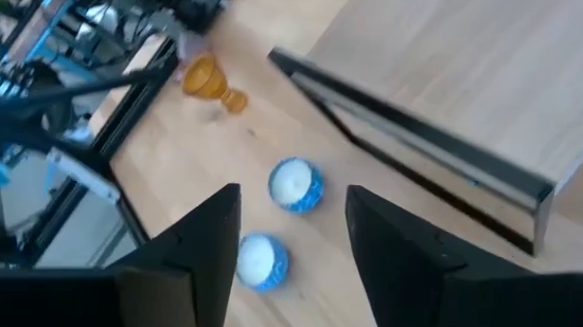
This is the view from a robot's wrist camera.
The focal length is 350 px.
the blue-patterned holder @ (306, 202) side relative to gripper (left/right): right
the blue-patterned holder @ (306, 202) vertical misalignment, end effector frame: 14 centimeters down
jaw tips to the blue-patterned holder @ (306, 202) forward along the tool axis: 24 centimeters
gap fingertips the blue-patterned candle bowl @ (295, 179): 29 centimeters
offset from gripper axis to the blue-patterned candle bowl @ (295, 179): 2 centimeters right, 13 centimeters down
